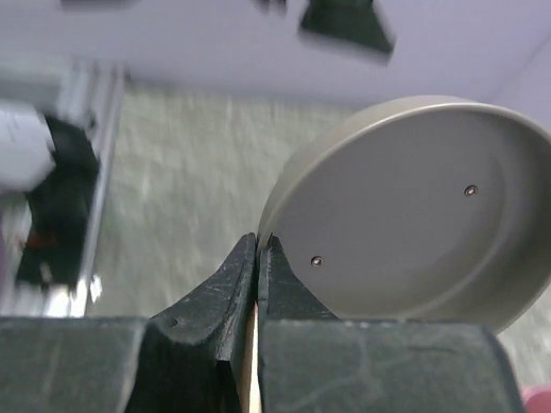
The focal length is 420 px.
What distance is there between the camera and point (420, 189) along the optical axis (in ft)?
0.511

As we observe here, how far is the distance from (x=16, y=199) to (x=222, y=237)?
0.269m

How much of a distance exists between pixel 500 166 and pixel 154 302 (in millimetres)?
449

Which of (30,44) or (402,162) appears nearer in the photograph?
(402,162)

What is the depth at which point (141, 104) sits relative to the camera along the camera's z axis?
2.228ft

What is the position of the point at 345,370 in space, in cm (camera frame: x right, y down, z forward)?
(0.5, 1.2, 3.2)

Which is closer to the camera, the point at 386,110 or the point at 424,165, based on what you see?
the point at 386,110

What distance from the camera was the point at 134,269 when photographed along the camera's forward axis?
52.8 cm

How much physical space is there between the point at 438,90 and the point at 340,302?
74.6 cm

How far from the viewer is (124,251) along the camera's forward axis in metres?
0.537

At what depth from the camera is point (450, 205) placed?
0.161 meters

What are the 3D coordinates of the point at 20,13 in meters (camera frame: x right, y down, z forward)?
(-0.379, -0.288, 0.605)

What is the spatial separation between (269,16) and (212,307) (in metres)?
0.646

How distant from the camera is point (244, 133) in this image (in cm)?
69.5

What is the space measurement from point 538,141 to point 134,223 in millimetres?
514

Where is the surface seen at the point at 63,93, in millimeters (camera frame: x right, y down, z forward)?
(-335, -178, 649)

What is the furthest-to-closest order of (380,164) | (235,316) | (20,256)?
(20,256) → (380,164) → (235,316)

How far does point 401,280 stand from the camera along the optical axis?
18.1 cm

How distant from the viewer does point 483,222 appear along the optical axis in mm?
165

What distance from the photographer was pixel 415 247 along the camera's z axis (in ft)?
0.564

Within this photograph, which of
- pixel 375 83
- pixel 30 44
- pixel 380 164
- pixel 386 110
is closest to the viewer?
pixel 386 110

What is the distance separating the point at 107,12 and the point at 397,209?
2.042ft
